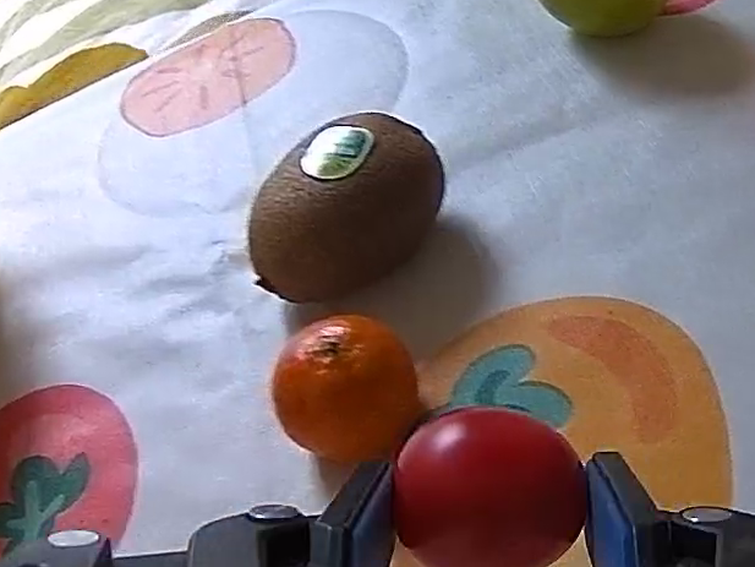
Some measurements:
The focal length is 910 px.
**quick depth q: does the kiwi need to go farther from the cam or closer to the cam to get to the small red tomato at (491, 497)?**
Closer

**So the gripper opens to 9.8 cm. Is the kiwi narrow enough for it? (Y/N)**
Y

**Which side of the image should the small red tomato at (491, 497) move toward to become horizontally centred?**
Left

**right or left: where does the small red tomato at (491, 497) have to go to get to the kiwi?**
Left

